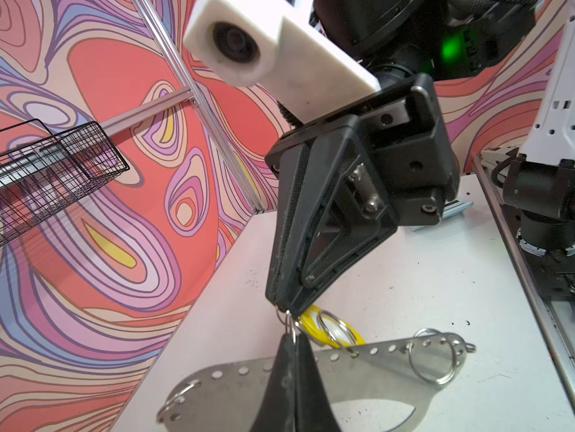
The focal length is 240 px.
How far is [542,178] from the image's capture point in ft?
1.00

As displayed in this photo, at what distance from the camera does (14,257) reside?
456mm

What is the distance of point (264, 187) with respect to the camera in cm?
95.2

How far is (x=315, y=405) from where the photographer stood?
0.206 feet

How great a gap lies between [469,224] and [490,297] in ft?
0.53

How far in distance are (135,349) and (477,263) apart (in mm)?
747

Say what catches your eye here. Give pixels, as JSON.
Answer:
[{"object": "oval cut-out", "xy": [371, 415]}]

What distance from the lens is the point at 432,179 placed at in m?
0.12

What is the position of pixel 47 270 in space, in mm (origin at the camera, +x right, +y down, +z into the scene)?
(-471, 99, 489)

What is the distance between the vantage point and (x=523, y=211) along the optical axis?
0.36 metres

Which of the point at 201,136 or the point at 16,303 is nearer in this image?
the point at 16,303

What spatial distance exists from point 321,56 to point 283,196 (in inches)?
2.50

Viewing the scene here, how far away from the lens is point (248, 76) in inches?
4.38

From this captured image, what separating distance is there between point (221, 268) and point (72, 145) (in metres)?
0.45

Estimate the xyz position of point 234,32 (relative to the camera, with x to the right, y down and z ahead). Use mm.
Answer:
(-21, -69, 97)

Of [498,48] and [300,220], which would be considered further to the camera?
[498,48]

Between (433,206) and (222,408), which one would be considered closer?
(222,408)

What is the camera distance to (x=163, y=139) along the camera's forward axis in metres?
0.72
